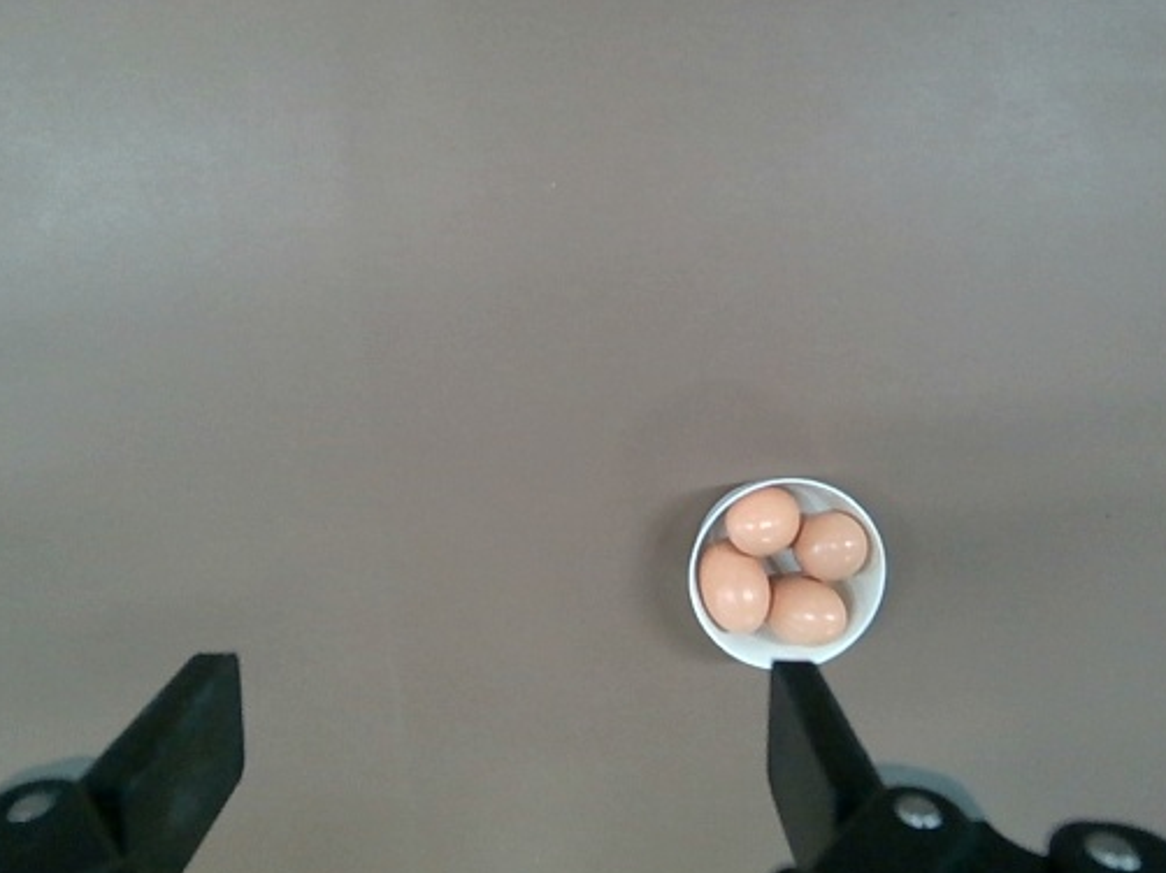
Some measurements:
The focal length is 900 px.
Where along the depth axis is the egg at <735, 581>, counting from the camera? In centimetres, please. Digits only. 52.9
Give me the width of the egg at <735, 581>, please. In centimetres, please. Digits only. 4.1
